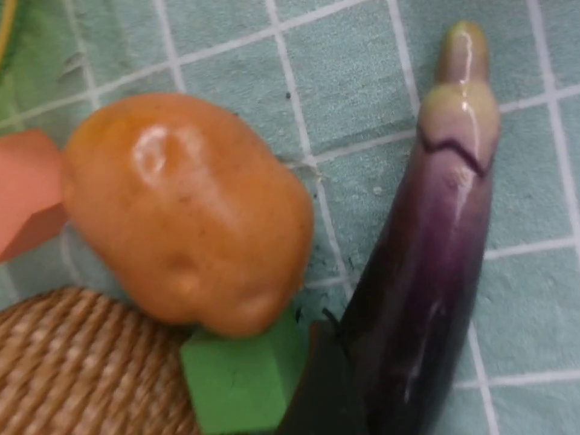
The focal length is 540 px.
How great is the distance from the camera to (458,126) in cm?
16.6

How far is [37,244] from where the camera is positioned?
229mm

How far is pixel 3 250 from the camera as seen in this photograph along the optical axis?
0.208 metres

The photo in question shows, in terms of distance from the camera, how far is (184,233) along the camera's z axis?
15.6 centimetres

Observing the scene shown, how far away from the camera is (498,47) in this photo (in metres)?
0.178

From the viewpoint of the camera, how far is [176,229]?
156 millimetres

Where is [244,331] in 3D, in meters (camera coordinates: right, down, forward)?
(-0.014, 0.035, 0.168)

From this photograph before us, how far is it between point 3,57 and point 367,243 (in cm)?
17.0

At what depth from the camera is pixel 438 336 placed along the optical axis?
172mm

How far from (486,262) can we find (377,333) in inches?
1.98

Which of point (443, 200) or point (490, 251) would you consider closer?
point (443, 200)

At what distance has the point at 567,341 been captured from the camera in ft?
0.638

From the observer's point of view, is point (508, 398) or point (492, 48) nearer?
point (492, 48)

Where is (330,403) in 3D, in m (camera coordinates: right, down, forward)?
(0.006, 0.028, 0.081)

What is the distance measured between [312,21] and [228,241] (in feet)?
0.293

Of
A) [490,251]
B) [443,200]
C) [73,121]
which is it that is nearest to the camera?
[443,200]

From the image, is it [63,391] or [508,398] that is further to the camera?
[508,398]

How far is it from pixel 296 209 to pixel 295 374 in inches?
2.66

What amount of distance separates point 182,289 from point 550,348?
0.131 metres

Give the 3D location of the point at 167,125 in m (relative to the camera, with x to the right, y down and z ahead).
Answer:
(-0.037, -0.028, 0.163)

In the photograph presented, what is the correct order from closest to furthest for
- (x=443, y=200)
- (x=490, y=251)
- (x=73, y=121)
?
1. (x=443, y=200)
2. (x=490, y=251)
3. (x=73, y=121)

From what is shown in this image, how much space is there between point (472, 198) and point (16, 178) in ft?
0.529

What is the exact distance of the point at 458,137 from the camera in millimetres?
166
